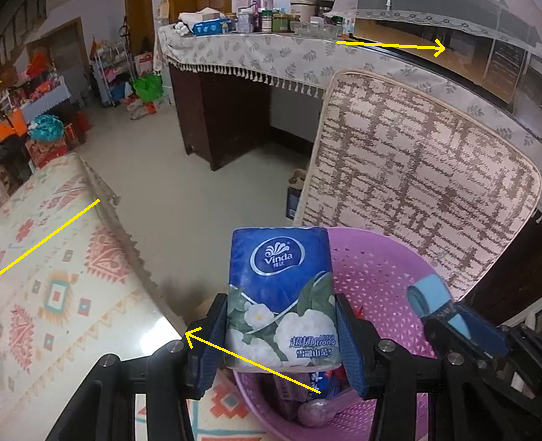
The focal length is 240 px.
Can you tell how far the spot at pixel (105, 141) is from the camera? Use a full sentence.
The spot at pixel (105, 141) is at a depth of 203 cm.
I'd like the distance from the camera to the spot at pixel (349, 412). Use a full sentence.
The spot at pixel (349, 412) appears at a camera distance of 23 cm.
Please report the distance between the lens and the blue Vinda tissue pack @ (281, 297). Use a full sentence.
The photo places the blue Vinda tissue pack @ (281, 297) at a depth of 10 cm.
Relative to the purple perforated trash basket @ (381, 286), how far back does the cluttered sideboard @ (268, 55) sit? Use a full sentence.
The depth of the cluttered sideboard @ (268, 55) minus the depth of the purple perforated trash basket @ (381, 286) comes out to 47 cm.
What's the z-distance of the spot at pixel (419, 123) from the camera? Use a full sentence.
The scene depth at the spot at pixel (419, 123) is 30 cm.
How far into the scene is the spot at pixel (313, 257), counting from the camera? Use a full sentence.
The estimated depth of the spot at pixel (313, 257) from the camera is 12 cm.
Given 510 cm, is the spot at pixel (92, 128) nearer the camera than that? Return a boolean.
true
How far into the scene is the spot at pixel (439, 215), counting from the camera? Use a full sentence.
Along the camera's viewing axis, the spot at pixel (439, 215) is 33 cm out.
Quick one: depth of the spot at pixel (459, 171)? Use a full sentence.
Looking through the camera, the spot at pixel (459, 171) is about 28 cm away.
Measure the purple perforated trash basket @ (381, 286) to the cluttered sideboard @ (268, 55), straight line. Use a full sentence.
Taking depth into account, the purple perforated trash basket @ (381, 286) and the cluttered sideboard @ (268, 55) are 84 cm apart.
